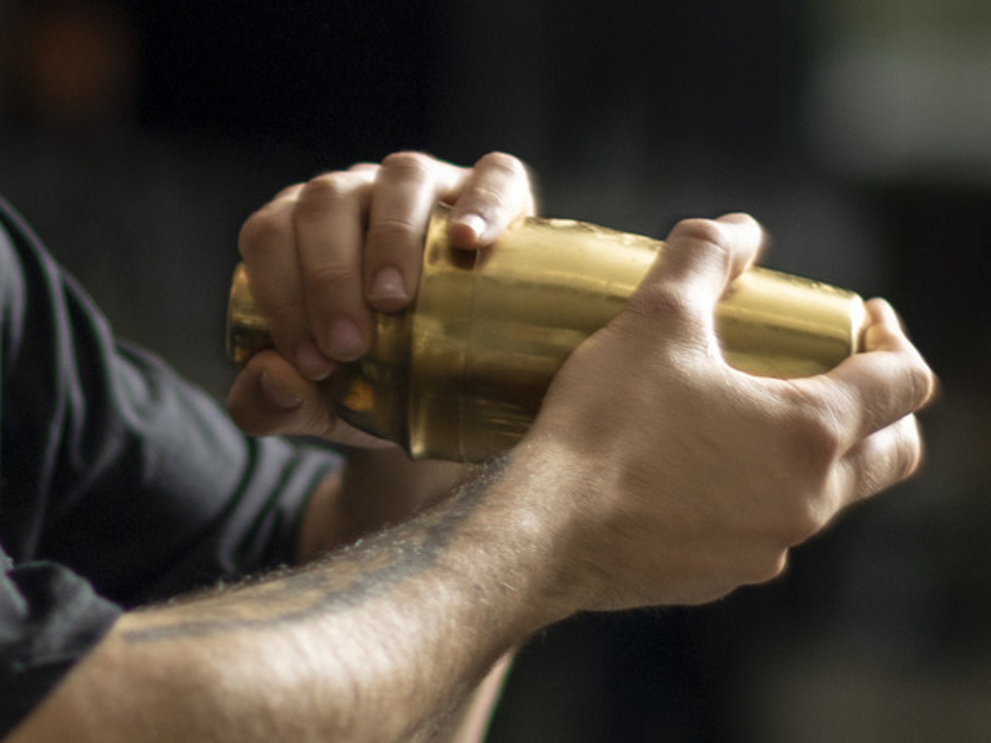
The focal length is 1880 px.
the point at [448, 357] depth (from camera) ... 60.6 cm
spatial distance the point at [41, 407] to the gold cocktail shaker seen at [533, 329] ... 24.5 cm
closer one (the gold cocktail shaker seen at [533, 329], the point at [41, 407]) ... the gold cocktail shaker seen at [533, 329]
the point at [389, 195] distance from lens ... 62.8 cm
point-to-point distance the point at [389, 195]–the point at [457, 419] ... 7.9 cm
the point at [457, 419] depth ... 61.8 cm
